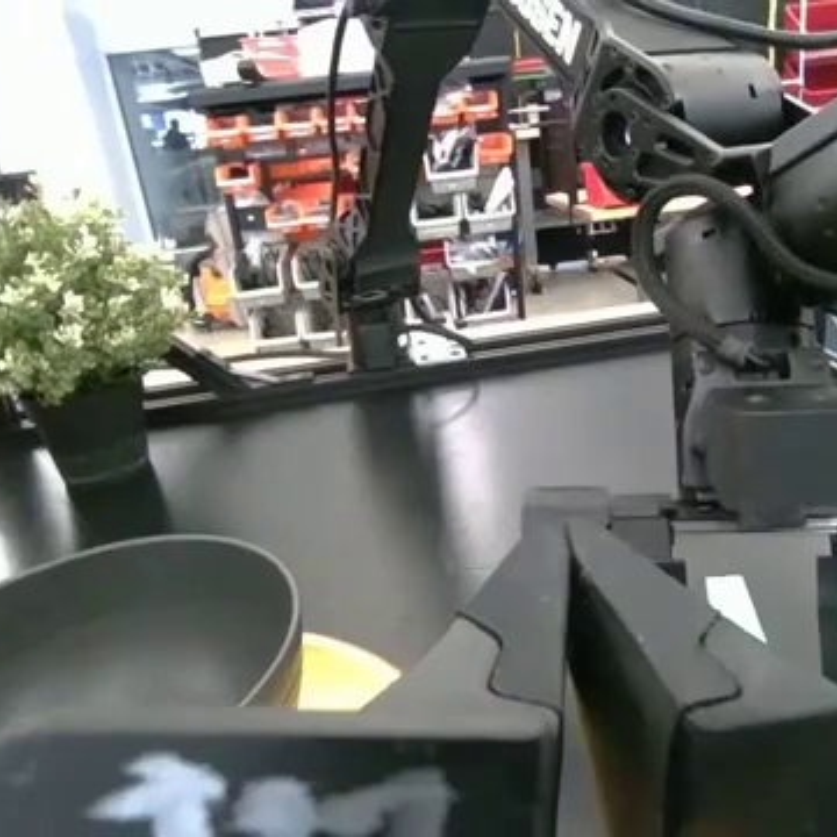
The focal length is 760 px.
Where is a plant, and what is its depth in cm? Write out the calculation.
Location: (56, 301)
Endpoints: (44, 198), (49, 403)
Apparent span = sqrt((49 - 44)^2 + (403 - 198)^2) = 205 px
Real span ≈ 13.6 cm
Depth = focal length * real span / apparent span = 760 * 13.6 / 205 = 50.4 cm
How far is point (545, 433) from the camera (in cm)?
56.8
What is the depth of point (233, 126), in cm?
201.0
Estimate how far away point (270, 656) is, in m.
0.286
